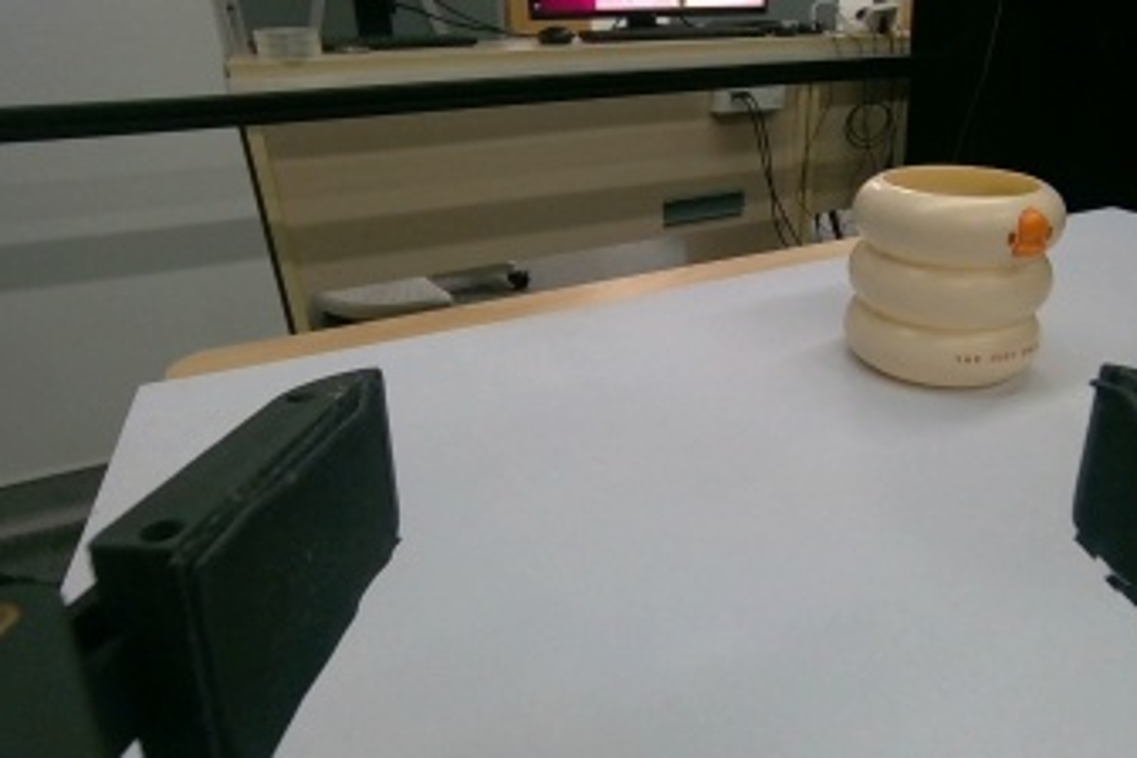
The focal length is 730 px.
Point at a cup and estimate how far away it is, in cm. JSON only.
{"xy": [952, 279], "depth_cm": 35.2}
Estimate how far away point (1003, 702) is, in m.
0.21
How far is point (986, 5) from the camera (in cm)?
141.5
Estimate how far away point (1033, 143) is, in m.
1.54
